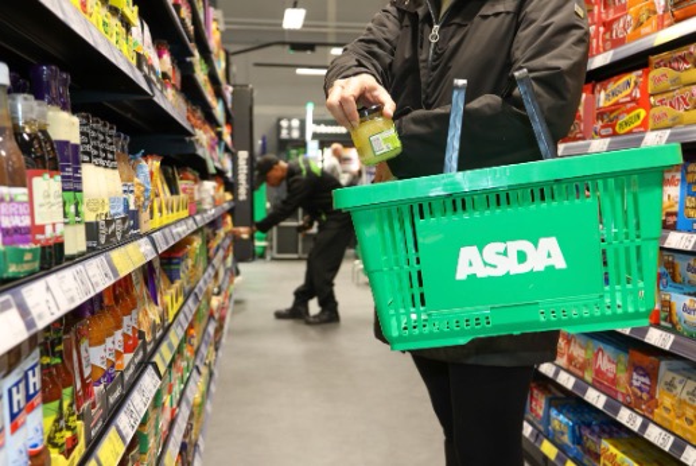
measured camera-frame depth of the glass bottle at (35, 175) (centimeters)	128.1
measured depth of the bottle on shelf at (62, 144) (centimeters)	141.5
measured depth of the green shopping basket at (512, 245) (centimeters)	139.7
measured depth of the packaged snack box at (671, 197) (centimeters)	220.1
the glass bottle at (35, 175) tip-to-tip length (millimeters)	228
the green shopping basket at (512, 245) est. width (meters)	0.415
